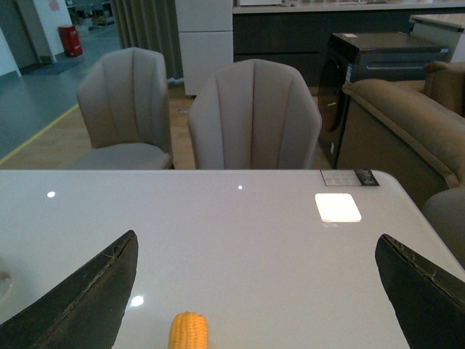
fingertip approach offset of the corn ... 14.2 cm
offset from gripper axis to the corn ... left by 6.2 cm and down by 27.5 cm
